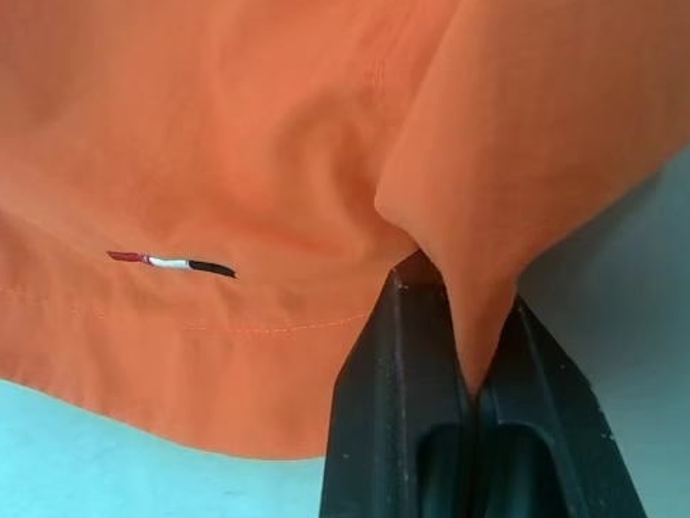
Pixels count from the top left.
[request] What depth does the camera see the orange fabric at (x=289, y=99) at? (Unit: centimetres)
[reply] roughly 9.3 centimetres
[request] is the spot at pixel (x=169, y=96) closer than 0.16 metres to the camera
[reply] yes
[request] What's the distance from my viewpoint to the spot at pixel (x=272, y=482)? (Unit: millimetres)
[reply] roughly 118 millimetres
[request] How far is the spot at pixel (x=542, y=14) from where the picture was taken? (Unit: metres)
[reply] roughly 0.060 metres
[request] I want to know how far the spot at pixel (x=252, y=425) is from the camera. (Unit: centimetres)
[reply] roughly 11.6 centimetres
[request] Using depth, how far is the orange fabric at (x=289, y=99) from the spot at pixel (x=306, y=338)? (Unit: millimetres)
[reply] roughly 45 millimetres
